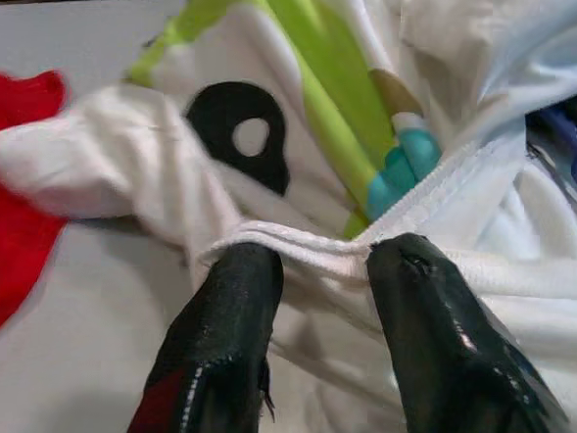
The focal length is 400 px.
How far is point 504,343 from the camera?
0.062 metres

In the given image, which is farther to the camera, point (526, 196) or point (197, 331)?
point (526, 196)

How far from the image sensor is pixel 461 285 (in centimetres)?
7.0

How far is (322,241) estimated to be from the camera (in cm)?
10.0

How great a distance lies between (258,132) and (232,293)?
134mm

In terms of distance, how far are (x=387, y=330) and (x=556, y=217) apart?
0.114m

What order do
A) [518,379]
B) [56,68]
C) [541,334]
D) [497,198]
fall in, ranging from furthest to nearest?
1. [56,68]
2. [497,198]
3. [541,334]
4. [518,379]

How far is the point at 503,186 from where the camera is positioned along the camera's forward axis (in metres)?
0.143

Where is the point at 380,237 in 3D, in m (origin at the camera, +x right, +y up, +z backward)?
(0.026, -0.006, -0.112)

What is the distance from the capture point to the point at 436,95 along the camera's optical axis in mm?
158

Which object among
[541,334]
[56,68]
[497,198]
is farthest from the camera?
[56,68]

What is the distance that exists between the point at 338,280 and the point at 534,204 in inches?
4.11

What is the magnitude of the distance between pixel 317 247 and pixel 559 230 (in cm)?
11.1

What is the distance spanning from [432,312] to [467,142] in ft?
0.307

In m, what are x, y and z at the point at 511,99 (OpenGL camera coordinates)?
(0.079, 0.041, -0.139)

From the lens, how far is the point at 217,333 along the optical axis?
0.209 ft

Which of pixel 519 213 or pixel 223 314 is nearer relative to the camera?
pixel 223 314

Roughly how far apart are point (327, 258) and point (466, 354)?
0.043 meters

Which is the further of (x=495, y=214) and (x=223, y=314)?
(x=495, y=214)

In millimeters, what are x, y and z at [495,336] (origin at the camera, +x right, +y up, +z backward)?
(33, -19, -62)

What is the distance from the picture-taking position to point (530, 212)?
157 millimetres

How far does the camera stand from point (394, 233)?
0.114 m

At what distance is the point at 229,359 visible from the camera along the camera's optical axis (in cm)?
6.1
